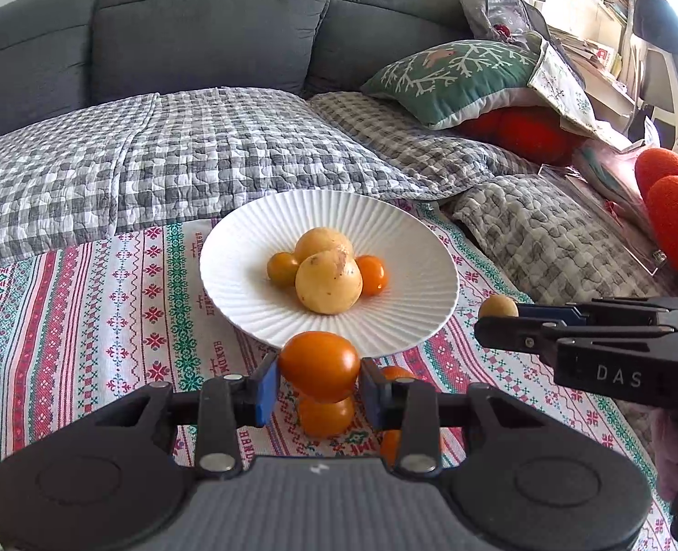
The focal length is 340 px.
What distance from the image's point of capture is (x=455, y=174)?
429 mm

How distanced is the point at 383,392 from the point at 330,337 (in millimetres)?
45

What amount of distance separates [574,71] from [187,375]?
118.6 centimetres

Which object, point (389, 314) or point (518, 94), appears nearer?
point (389, 314)

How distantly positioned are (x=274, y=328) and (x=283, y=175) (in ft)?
0.703

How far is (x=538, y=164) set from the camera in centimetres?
53.3

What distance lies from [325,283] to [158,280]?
15.6cm

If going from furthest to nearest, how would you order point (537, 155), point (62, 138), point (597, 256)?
point (537, 155) → point (62, 138) → point (597, 256)

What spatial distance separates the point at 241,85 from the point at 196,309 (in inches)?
25.85

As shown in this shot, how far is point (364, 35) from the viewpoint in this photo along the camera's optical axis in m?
0.733

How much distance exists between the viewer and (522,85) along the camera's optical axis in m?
0.453

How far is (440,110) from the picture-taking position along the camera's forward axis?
480mm

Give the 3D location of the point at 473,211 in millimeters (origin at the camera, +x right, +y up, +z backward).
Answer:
(165, 78, -390)

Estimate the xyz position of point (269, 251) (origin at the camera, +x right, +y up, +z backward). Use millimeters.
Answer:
(-63, 23, -307)

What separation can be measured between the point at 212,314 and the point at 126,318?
75 millimetres

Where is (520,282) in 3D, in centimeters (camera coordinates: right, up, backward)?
(21.2, -0.6, -35.8)

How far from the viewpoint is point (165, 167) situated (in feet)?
1.102

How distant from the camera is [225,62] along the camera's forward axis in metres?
0.651

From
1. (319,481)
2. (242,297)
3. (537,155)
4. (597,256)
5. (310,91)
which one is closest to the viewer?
(319,481)

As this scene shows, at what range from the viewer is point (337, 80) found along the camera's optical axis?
30.39 inches

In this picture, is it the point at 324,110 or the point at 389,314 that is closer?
the point at 389,314

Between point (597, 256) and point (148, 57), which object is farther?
point (148, 57)

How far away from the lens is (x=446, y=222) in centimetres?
41.7
